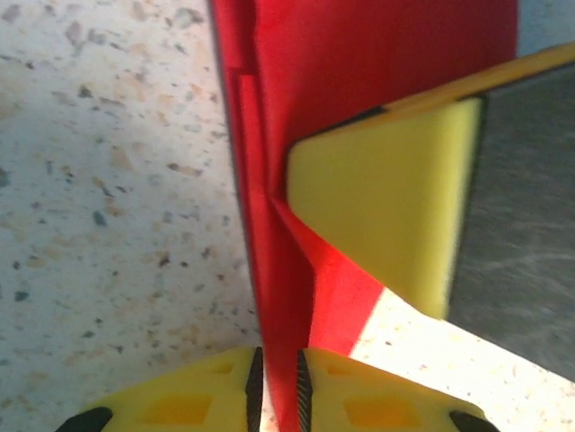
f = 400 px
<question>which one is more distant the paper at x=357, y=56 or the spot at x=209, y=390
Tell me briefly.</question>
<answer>The more distant is the paper at x=357, y=56.</answer>
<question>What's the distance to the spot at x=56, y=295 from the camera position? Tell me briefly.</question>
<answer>73 mm, roughly.</answer>
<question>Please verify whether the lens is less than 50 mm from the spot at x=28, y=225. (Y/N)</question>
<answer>N.</answer>
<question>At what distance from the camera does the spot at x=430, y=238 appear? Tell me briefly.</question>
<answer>Maybe 63 mm.</answer>
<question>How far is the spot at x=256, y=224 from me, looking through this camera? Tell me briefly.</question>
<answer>90 mm.</answer>
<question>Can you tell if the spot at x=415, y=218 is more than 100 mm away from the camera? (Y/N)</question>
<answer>N.</answer>
